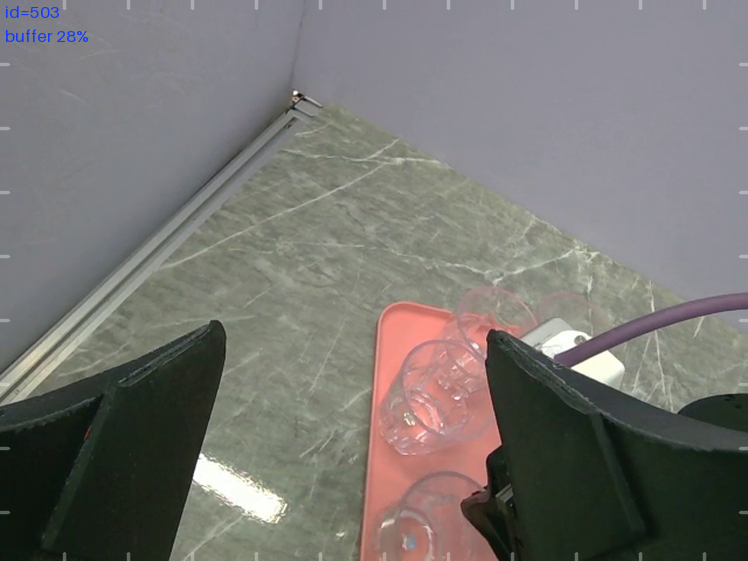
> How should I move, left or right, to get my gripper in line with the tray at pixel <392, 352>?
Right.
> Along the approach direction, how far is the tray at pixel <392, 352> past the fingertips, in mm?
163 mm.
